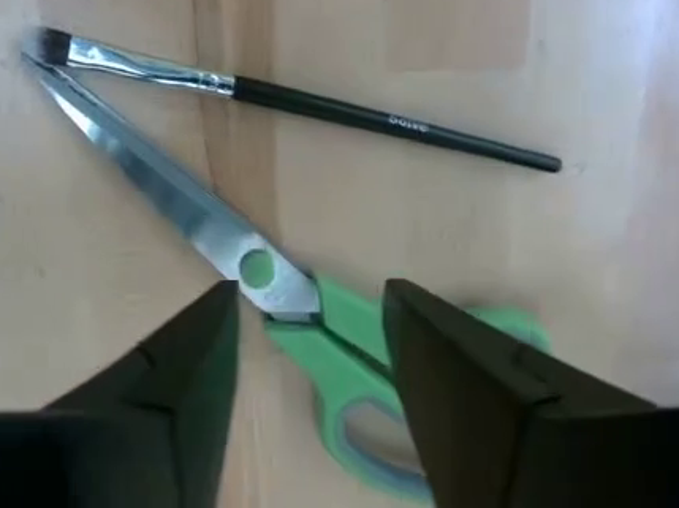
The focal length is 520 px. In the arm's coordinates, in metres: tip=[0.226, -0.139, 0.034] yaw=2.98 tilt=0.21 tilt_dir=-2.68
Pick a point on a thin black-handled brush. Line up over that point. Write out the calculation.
Thin black-handled brush: pixel (57, 48)
Going straight down, the gripper lands at: (284, 246)
Gap right in the picture ≈ -0.059 m
Gap up in the picture ≈ 0.055 m
Picture right, in the arm's axes = (cos(yaw), sin(yaw)) = (cos(2.98), sin(2.98)) = (-0.987, 0.161)
Picture up, in the arm's axes = (-sin(yaw), cos(yaw)) = (-0.161, -0.987)
Move = gap right × picture right + gap up × picture up = -0.059 × (-0.987, 0.161) + 0.055 × (-0.161, -0.987) = (0.049, -0.064) m
New position = tip + move = (0.226, -0.139) + (0.049, -0.064) = (0.275, -0.203) m
Length of the move = √(0.049² + (-0.064)²) = 0.081 m
Lined up to begin with (within 0.02 m)? 0.081 ≥ 0.02, so no
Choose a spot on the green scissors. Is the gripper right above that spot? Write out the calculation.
Green scissors: pixel (325, 320)
Going straight down, the gripper lands at: (284, 246)
Gap right in the picture ≈ 0.012 m
Gap up in the picture ≈ -0.022 m
Picture right, in the arm's axes = (cos(yaw), sin(yaw)) = (cos(2.98), sin(2.98)) = (-0.987, 0.161)
Picture up, in the arm's axes = (-sin(yaw), cos(yaw)) = (-0.161, -0.987)
Move = gap right × picture right + gap up × picture up = 0.012 × (-0.987, 0.161) + (-0.022) × (-0.161, -0.987) = (-0.008, 0.024) m
New position = tip + move = (0.226, -0.139) + (-0.008, 0.024) = (0.218, -0.115) m
Length of the move = √((-0.008)² + 0.024²) = 0.025 m
Lined up (within 0.02 m)? 0.025 ≥ 0.02, so no
